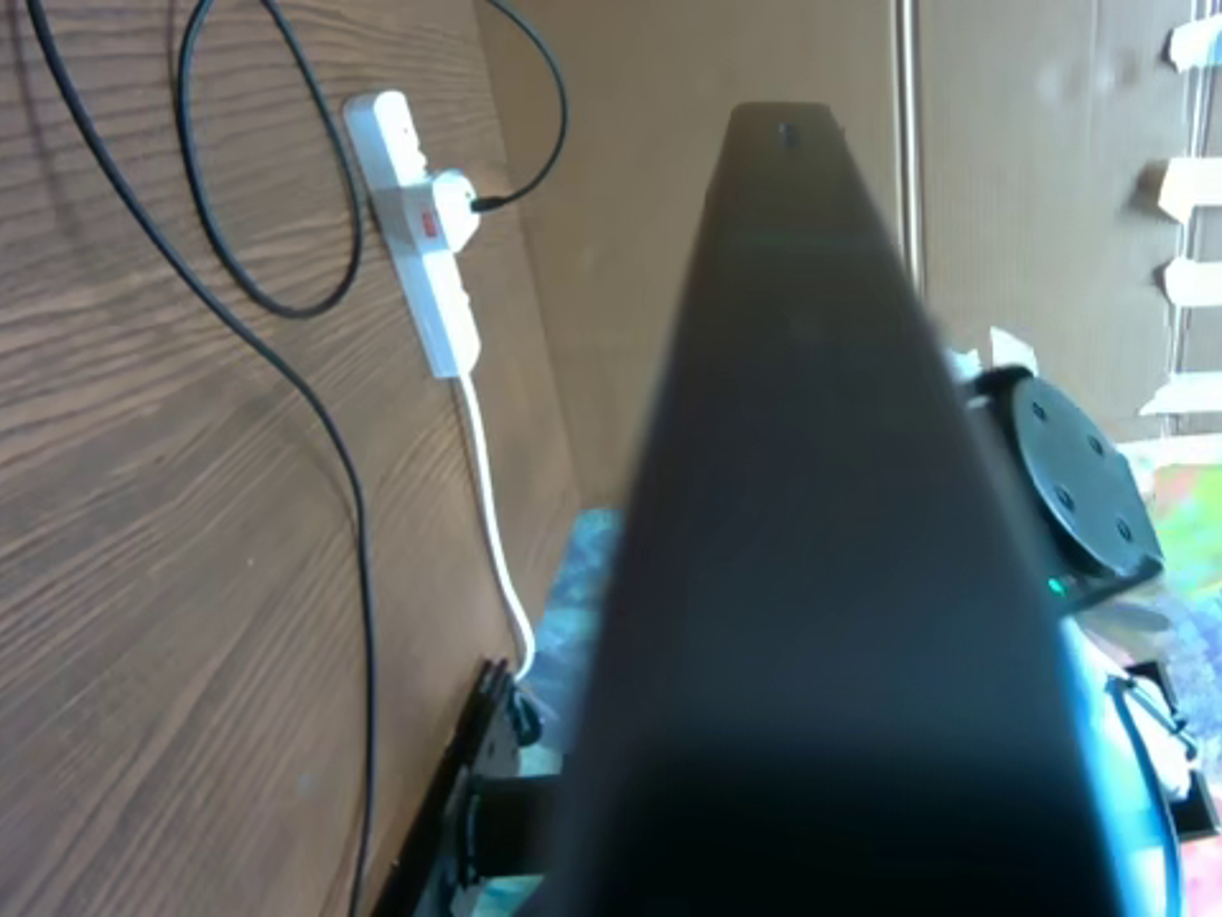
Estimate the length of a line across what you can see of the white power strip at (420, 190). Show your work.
True span ≈ 20.3 cm
Edge pixels: (388, 92), (477, 358)
Span in pixels = √((477 - 388)² + (358 - 92)²) = 280 px
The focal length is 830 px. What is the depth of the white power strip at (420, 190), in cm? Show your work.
Depth = focal length × true span / span in pixels = 830 × 20.3 / 280 = 60.2 cm
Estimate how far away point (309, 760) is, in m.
0.434
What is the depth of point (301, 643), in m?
0.440
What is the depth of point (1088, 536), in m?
0.210
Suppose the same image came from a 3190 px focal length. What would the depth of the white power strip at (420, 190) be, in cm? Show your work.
Depth = focal length × true span / span in pixels = 3190 × 20.3 / 280 = 231.3 cm
